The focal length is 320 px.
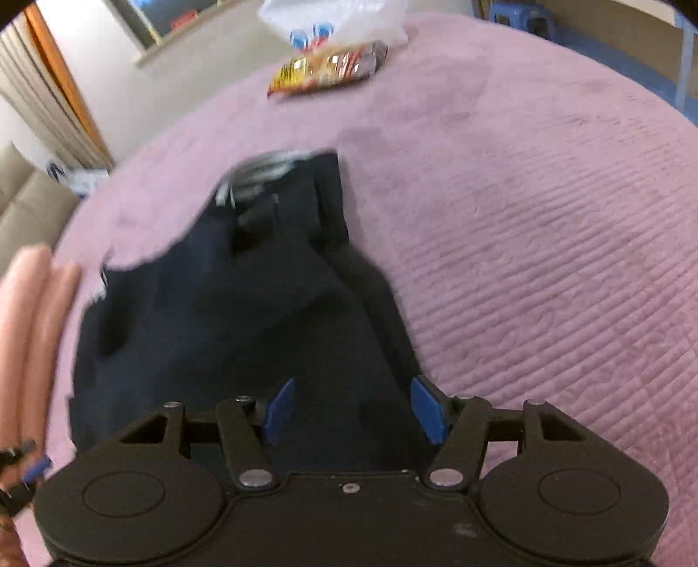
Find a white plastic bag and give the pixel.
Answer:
[336,19]

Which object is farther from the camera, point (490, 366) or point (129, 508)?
point (490, 366)

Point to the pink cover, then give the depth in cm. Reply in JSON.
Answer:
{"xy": [545, 261], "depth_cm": 22.9}

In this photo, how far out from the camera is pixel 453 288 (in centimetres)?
24.8

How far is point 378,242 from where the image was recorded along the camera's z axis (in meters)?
0.302

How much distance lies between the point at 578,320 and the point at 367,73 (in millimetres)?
577

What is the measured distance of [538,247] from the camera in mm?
238

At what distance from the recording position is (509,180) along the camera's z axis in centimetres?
28.5

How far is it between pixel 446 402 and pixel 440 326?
13.9 cm

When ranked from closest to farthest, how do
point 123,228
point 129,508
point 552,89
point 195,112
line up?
point 129,508 < point 552,89 < point 123,228 < point 195,112

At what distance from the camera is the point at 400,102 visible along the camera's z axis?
438 millimetres

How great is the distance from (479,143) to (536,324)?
0.778 ft

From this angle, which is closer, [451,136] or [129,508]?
[129,508]

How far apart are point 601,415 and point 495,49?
2.293ft

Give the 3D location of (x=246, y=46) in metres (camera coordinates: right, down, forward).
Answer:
(-0.585, -1.402, 1.291)

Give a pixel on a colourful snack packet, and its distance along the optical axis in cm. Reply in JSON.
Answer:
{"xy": [330, 67], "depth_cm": 51.8}

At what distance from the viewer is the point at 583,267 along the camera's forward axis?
213 mm

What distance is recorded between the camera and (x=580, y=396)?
0.563ft

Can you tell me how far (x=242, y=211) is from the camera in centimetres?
34.3

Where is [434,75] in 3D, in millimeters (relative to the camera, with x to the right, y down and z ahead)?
(144, -405, 462)
